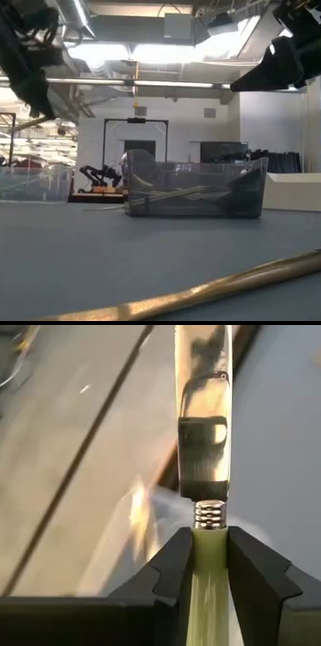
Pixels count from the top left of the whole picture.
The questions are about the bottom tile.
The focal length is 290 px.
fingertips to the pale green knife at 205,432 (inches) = 1.6
